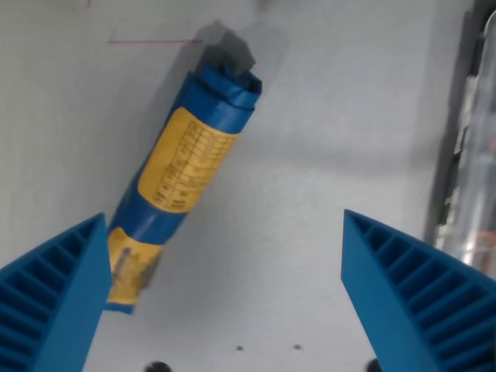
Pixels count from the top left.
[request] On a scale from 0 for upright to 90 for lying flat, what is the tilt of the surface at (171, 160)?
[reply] 61°.
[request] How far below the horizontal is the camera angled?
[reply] 66°.
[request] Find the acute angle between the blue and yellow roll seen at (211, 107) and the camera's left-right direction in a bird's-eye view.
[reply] 60°.
